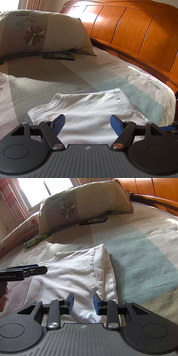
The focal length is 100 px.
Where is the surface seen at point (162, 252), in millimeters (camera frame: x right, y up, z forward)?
(191, 39, 211)

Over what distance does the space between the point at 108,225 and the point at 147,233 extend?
20.6 centimetres

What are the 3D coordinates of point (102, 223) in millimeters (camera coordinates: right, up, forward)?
(72, 228, 496)

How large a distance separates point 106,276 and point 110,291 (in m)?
0.037

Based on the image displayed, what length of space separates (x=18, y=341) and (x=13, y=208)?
3.092 meters

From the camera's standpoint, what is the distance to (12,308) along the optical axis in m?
0.239

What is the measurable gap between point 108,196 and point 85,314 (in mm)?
636

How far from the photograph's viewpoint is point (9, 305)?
0.852 ft

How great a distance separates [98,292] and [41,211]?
0.759m

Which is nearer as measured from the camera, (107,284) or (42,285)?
(107,284)

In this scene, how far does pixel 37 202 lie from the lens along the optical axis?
2.129 meters

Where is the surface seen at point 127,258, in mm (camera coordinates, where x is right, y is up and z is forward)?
(98, 21, 244)

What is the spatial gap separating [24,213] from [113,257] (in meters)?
2.807

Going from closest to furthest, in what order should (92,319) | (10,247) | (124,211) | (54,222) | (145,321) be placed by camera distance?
(145,321) → (92,319) → (124,211) → (54,222) → (10,247)

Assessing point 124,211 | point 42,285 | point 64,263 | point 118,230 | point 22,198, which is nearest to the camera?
point 42,285

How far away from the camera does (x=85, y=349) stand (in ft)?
0.119

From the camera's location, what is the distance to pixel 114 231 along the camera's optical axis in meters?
0.377

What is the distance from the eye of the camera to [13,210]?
183.1cm

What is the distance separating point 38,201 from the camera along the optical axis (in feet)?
6.981

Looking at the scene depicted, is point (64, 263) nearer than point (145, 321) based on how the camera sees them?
No

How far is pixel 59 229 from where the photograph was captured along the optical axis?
66.1 centimetres

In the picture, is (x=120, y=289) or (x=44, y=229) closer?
(x=120, y=289)

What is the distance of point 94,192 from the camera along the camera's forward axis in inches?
20.43
